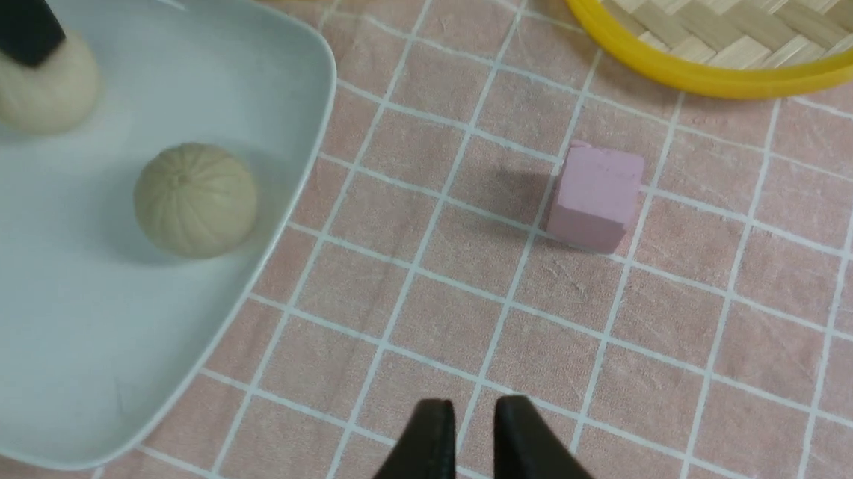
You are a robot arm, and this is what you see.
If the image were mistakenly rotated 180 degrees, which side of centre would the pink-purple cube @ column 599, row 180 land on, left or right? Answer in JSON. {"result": "left"}
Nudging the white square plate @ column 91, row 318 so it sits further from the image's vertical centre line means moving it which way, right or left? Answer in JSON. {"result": "left"}
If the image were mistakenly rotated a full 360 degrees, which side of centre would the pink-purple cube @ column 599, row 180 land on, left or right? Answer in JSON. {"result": "right"}
